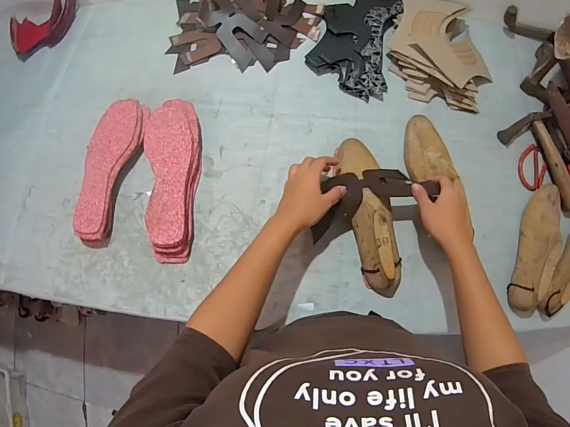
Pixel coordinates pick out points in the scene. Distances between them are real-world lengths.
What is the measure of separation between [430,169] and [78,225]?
1.925 ft

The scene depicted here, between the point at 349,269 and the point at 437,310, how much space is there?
157mm

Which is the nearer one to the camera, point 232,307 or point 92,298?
point 232,307

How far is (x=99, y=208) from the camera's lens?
572 millimetres

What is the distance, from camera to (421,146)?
58.8 centimetres

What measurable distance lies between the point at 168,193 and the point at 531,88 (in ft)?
2.412

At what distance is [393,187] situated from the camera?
601 millimetres

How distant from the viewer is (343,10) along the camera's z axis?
0.677 metres

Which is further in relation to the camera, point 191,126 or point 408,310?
point 191,126

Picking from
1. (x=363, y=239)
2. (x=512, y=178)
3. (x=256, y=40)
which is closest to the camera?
(x=363, y=239)

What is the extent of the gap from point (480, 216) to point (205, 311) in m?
0.478

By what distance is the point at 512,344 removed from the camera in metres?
0.359

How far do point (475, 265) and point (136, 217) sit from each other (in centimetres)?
52.9

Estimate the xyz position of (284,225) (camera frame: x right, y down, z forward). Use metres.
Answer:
(-0.001, 0.015, 0.474)

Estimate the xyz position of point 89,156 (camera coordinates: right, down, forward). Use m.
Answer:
(-0.354, -0.102, 0.605)

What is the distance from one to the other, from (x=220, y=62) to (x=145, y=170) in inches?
9.83

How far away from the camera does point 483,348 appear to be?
366 millimetres

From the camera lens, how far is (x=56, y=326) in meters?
1.218

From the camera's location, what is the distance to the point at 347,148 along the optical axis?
596mm

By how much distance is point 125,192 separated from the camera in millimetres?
618

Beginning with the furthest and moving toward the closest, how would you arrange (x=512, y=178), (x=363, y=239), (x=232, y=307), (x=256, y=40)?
(x=256, y=40)
(x=512, y=178)
(x=363, y=239)
(x=232, y=307)

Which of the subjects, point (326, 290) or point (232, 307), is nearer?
point (232, 307)

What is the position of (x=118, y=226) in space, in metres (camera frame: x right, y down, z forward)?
(-0.288, 0.021, 0.604)
